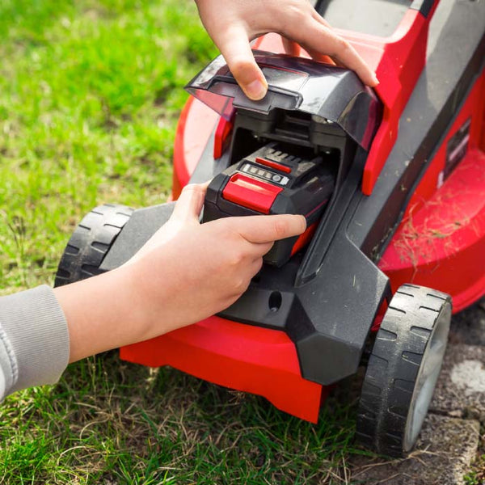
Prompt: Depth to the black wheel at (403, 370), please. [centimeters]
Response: 88.4cm, roughly.

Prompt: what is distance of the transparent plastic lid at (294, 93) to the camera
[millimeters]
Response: 885mm.

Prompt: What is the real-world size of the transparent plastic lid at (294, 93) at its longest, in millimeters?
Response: My estimate is 154mm.

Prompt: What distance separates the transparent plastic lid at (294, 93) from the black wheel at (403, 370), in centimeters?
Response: ~23.9cm

